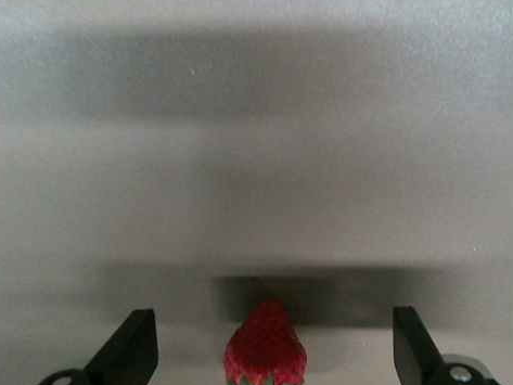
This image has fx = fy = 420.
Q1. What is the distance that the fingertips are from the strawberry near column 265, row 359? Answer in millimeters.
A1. Around 18 mm.

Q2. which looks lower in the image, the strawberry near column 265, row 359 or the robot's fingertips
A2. The strawberry near column 265, row 359.

